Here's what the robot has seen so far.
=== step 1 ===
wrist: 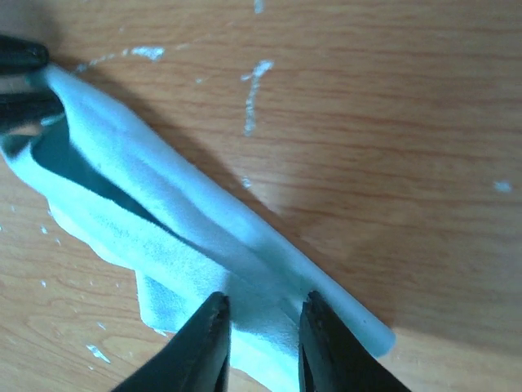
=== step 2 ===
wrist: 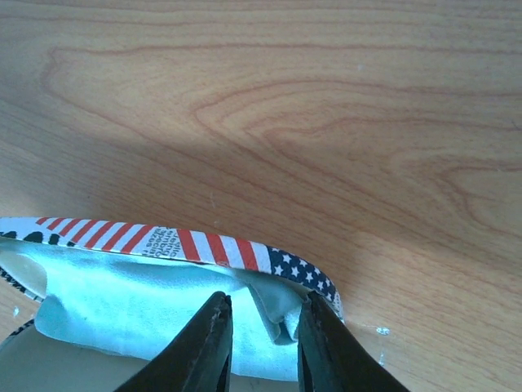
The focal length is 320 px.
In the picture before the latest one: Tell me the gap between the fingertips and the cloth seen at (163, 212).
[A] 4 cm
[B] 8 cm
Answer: [A]
